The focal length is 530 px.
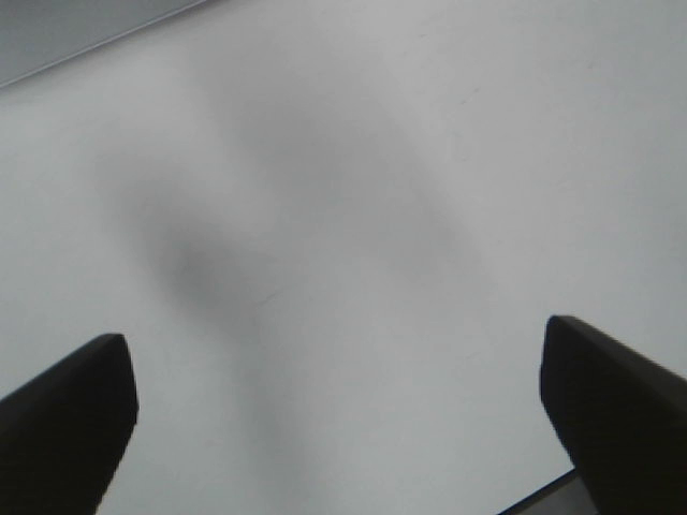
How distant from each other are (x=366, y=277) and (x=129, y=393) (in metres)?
0.174

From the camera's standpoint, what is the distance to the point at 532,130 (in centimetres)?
29.7

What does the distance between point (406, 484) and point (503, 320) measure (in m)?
0.103

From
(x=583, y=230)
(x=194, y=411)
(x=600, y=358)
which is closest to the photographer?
(x=600, y=358)

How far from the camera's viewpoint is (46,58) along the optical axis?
250mm

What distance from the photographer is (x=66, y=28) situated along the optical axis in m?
0.242

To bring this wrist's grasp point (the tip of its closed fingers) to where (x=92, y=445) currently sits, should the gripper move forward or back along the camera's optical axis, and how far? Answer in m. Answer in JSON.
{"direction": "back", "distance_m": 0.019}

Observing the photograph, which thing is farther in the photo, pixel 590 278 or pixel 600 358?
pixel 590 278

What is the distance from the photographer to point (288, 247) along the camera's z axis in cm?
27.5

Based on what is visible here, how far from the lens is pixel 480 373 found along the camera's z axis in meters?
0.292

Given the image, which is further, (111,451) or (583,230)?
(583,230)

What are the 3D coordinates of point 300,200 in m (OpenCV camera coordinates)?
(-0.022, -0.018, 0.275)

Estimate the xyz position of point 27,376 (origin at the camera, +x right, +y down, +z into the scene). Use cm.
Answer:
(-15.1, 6.8, 25.7)

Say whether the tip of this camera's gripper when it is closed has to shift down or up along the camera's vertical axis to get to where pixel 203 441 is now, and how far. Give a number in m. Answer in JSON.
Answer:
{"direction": "down", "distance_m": 0.073}

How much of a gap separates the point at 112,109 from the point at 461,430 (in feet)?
0.806

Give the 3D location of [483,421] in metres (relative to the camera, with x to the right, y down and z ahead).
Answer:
(0.078, 0.103, 0.293)

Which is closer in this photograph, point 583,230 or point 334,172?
point 334,172

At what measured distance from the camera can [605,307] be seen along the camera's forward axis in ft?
0.999

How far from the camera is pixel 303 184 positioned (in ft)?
0.904

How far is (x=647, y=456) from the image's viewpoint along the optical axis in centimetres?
8.6

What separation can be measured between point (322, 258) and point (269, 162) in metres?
0.056

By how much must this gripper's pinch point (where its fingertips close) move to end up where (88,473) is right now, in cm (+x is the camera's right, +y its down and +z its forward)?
(-4.7, 1.3, -2.0)

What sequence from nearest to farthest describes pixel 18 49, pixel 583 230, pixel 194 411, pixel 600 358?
pixel 600 358 → pixel 18 49 → pixel 194 411 → pixel 583 230

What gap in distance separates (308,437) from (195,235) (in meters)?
0.120

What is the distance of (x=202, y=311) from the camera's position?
0.269m

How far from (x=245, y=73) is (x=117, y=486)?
216 mm

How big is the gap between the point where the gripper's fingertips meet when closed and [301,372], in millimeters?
163
